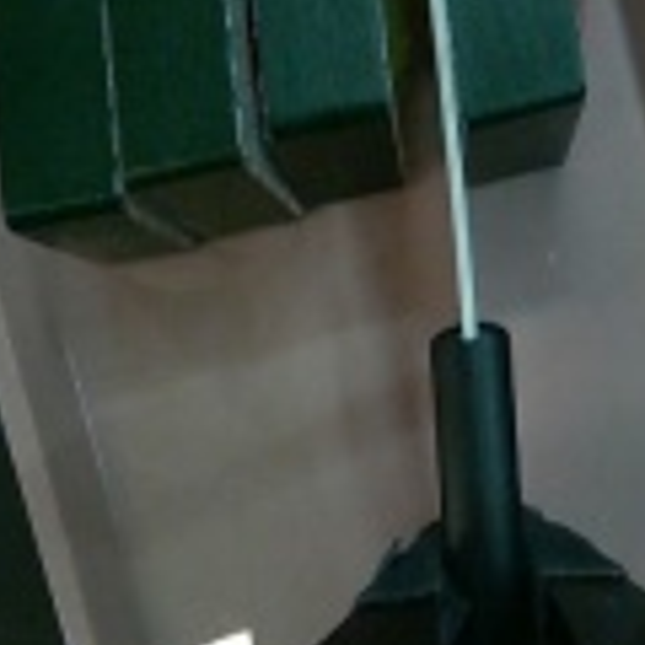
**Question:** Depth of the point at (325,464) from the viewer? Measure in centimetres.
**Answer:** Somewhere near 18.1 centimetres.

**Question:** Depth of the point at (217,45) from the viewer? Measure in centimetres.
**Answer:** Somewhere near 14.4 centimetres.

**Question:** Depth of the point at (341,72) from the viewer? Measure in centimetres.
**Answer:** Somewhere near 13.9 centimetres.

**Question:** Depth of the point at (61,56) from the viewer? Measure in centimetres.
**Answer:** Somewhere near 15.1 centimetres.

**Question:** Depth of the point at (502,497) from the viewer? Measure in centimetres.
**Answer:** Somewhere near 11.6 centimetres.

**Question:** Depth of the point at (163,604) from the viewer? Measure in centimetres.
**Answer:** Somewhere near 18.5 centimetres.

